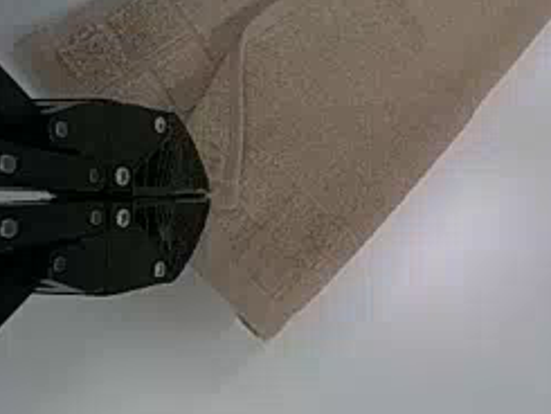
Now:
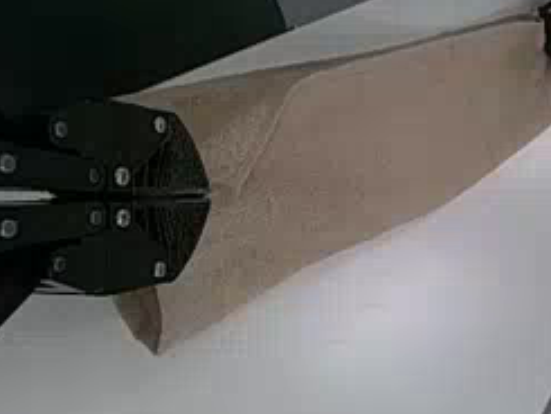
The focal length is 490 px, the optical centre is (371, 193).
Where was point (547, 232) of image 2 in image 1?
out of view
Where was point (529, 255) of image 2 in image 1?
out of view
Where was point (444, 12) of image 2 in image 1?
out of view
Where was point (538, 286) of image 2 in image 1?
out of view
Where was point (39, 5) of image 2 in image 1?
out of view
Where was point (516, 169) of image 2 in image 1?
out of view
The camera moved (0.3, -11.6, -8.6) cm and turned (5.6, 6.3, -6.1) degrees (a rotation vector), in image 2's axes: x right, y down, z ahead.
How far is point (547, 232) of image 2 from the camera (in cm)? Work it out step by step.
In image 1: out of view, so can't triangulate
Depth: about 72.1 cm
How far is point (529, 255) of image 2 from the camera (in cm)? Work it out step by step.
In image 1: out of view, so can't triangulate
Depth: about 68.3 cm
